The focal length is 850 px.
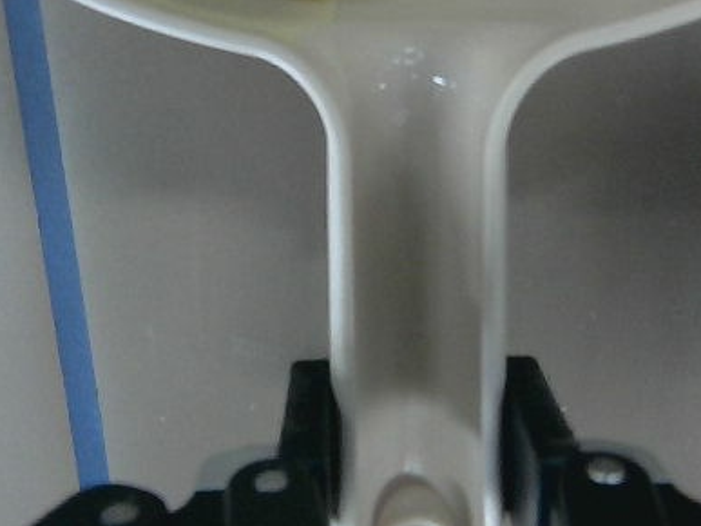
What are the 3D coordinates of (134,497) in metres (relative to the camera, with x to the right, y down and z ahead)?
(-0.027, 0.029, 0.109)

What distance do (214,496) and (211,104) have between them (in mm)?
126

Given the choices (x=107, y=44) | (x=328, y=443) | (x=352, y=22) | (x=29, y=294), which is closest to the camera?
(x=328, y=443)

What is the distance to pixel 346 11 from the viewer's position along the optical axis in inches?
6.75

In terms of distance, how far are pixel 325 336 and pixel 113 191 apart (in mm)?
70

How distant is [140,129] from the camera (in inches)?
8.56

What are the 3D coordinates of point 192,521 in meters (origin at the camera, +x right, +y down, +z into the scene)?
(-0.020, 0.033, 0.111)

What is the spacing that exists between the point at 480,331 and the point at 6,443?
171 mm

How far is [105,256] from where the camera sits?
0.232m

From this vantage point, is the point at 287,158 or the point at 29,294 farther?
the point at 29,294

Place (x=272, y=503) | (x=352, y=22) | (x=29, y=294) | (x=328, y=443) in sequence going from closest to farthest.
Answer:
1. (x=272, y=503)
2. (x=328, y=443)
3. (x=352, y=22)
4. (x=29, y=294)

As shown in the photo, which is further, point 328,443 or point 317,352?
point 317,352

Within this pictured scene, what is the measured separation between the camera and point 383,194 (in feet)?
0.519

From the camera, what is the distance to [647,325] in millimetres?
230

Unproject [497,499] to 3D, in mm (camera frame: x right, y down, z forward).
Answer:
(26, 42, 154)

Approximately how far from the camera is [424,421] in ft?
0.536

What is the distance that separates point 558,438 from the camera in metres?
0.126

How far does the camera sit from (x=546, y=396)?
141mm

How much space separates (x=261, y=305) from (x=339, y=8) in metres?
0.092

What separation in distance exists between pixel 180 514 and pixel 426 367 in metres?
0.063

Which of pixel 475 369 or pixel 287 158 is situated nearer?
pixel 475 369

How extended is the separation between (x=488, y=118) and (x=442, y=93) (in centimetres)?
1.5

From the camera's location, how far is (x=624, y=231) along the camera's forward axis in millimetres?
220
